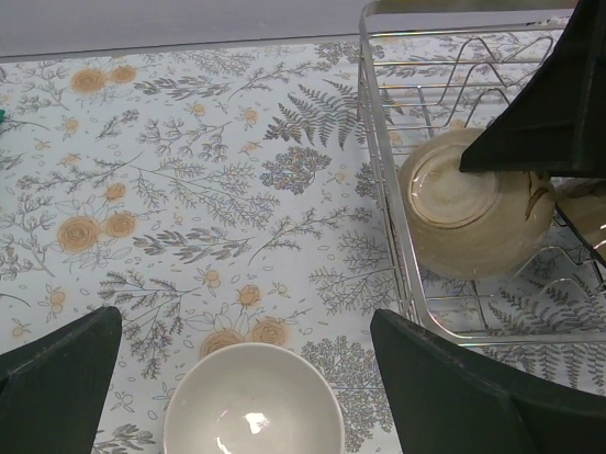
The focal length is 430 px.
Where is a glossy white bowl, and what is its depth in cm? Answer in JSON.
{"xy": [254, 435], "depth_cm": 33.1}
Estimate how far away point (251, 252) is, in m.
0.398
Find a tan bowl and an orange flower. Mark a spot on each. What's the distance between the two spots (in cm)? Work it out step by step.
Tan bowl: pixel (479, 225), depth ≈ 28.4 cm
Orange flower: pixel (88, 81), depth ≈ 49.1 cm
Offset across the image ≈ 38.5 cm
Depth offset = 49.1 - 28.4 = 20.7 cm
Straight-line distance = √(offset across the image² + depth offset²) = √(38.5² + 20.7²) = 43.7 cm
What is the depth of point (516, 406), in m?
0.071
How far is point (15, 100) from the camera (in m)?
0.481
